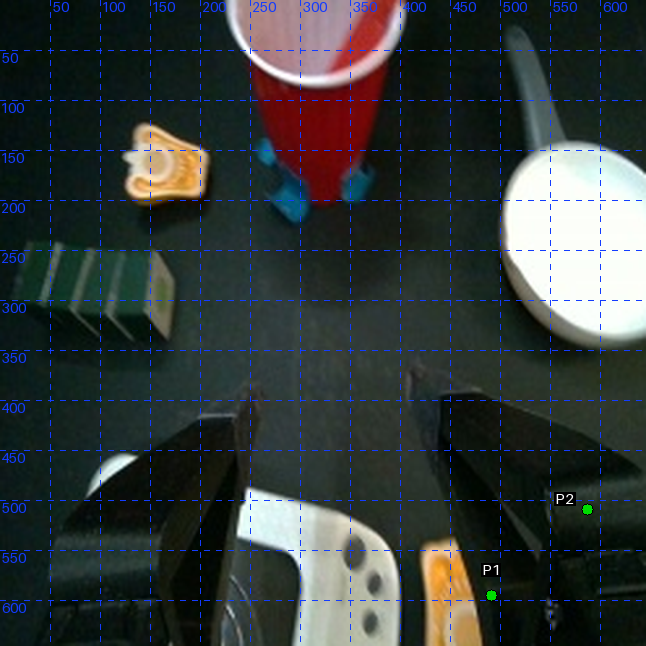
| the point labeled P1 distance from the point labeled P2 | 3.8 centimetres. |
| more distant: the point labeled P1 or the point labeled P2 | The point labeled P1. |
